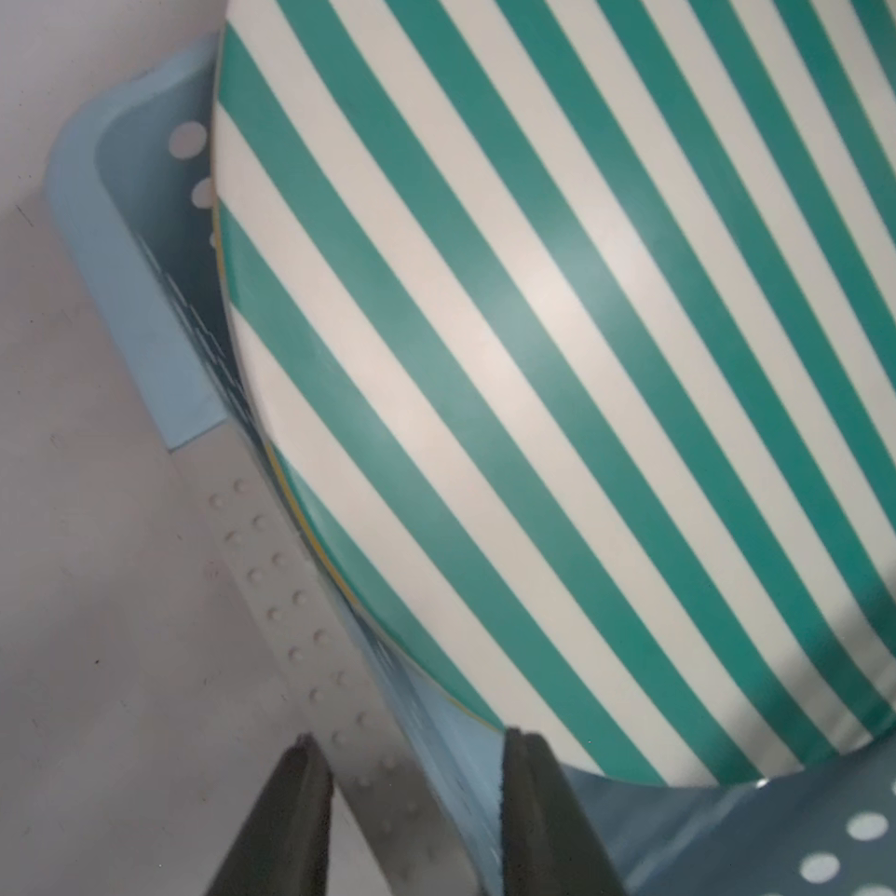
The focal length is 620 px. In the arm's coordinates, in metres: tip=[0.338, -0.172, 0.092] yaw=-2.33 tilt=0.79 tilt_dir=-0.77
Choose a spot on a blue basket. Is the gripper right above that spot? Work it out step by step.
Blue basket: pixel (830, 844)
Going straight down, the gripper lands at: (358, 746)
Offset right in the picture ≈ 0.109 m
Offset up in the picture ≈ -0.029 m
Picture right, in the arm's axes = (cos(yaw), sin(yaw)) = (cos(-2.33), sin(-2.33)) = (-0.688, -0.725)
Picture up, in the arm's axes = (-sin(yaw), cos(yaw)) = (0.725, -0.688)
Move = offset right × picture right + offset up × picture up = 0.109 × (-0.688, -0.725) + (-0.029) × (0.725, -0.688) = (-0.096, -0.059) m
Goal = tip + move = (0.338, -0.172) + (-0.096, -0.059) = (0.242, -0.231) m
Distance to move = √((-0.096)² + (-0.059)²) = 0.113 m
Lined up (within 0.02 m)? 0.113 ≥ 0.02, so no
